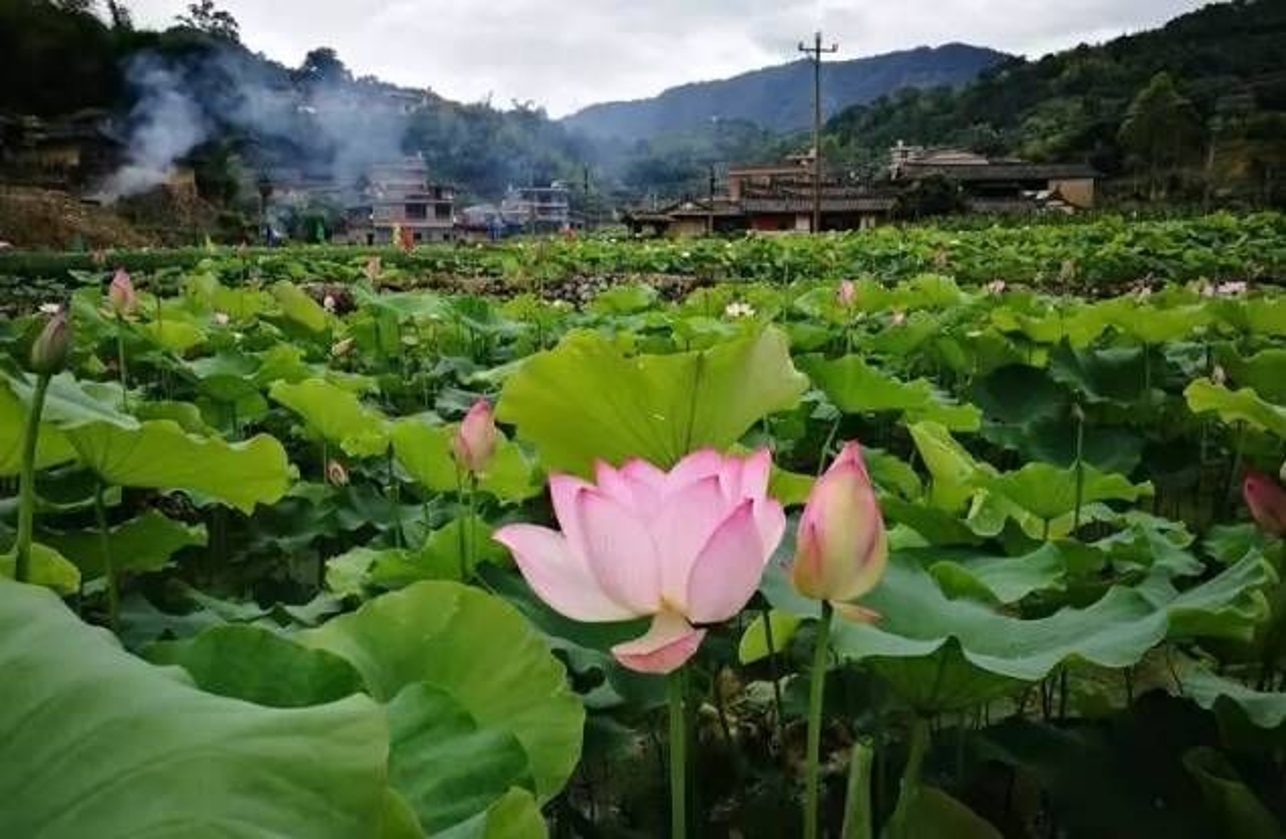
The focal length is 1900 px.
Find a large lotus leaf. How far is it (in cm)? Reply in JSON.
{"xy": [1035, 637], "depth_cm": 217.7}
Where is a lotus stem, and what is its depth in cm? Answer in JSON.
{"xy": [29, 481], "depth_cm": 216.4}
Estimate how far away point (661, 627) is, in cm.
212.4
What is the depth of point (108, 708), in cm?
209.0
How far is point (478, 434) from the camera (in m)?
2.238
